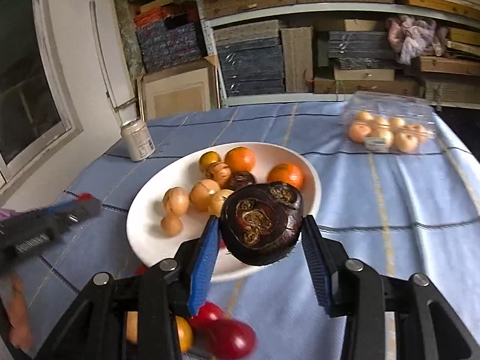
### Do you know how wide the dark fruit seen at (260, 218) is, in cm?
Somewhere near 4.3 cm.

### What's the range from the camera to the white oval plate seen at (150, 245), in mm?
Close to 246 mm.

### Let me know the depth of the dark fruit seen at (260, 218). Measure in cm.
Close to 11.3 cm.

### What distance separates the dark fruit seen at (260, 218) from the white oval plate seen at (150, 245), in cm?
Best guess: 20.2 cm.

